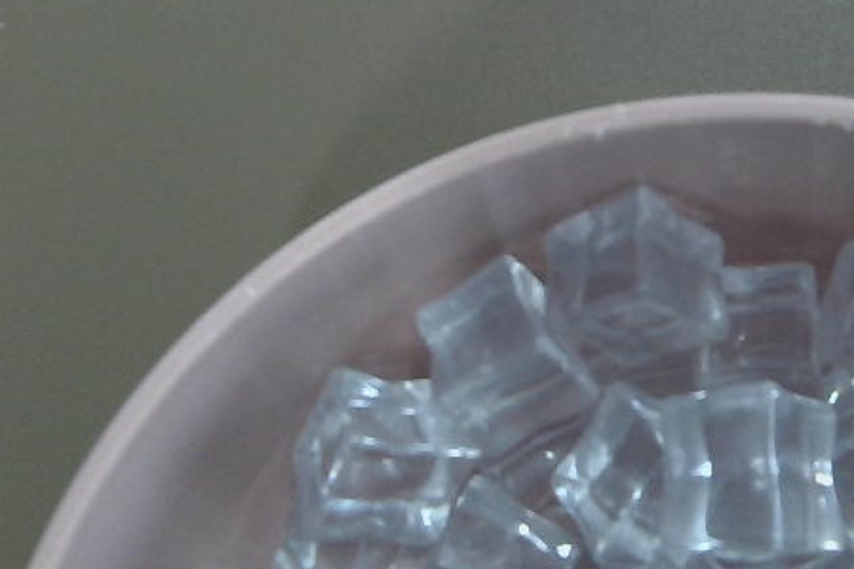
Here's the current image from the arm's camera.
Let's figure out how wide the ice at 383,465 is.
3.0 cm.
